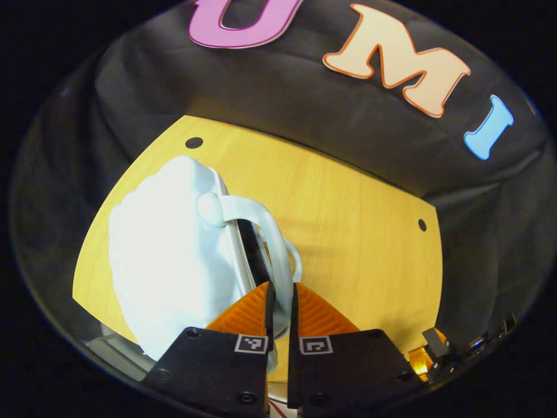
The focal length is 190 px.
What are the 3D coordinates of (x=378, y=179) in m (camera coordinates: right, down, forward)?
(0.345, -0.120, 0.574)

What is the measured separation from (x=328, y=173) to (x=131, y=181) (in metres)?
0.57

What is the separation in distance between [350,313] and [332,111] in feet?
1.83

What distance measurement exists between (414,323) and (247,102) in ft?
2.93

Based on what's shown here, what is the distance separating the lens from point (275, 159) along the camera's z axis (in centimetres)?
51.2

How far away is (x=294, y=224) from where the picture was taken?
0.43m

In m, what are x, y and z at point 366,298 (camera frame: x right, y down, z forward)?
(0.214, 0.247, 0.368)

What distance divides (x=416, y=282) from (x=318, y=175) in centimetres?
48.8

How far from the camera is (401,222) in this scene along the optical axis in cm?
50.7

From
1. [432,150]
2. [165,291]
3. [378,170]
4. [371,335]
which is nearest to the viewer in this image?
[371,335]

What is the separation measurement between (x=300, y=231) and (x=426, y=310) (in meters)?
0.54

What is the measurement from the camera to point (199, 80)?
37.7cm

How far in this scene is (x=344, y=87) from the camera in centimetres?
32.3

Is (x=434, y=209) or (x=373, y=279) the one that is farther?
(x=434, y=209)

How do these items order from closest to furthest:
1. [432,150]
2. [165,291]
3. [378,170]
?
[165,291] < [432,150] < [378,170]

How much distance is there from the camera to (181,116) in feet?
1.78

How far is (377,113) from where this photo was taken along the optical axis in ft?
1.15

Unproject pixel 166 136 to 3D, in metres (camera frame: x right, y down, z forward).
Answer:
(-0.365, -0.266, 0.479)

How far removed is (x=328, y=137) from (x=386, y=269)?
448 mm

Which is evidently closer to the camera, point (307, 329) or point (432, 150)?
point (307, 329)

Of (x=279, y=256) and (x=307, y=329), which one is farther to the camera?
(x=279, y=256)

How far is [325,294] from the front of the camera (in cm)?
35.8

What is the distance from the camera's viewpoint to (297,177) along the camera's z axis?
496mm
